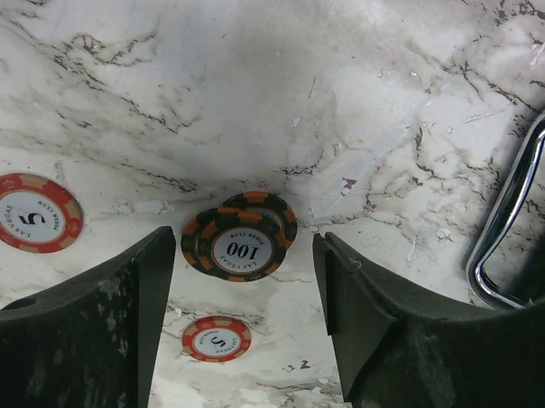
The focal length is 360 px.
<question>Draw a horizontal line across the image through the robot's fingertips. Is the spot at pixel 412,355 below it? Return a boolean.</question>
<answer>True.</answer>
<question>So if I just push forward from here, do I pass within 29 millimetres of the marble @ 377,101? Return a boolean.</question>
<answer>false</answer>
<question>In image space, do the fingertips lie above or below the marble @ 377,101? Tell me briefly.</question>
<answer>In the image, the fingertips are below the marble @ 377,101.</answer>
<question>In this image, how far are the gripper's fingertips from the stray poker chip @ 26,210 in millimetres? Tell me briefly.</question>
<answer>About 93 millimetres straight-line.</answer>
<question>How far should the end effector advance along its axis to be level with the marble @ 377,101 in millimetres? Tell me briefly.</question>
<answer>About 34 millimetres.</answer>
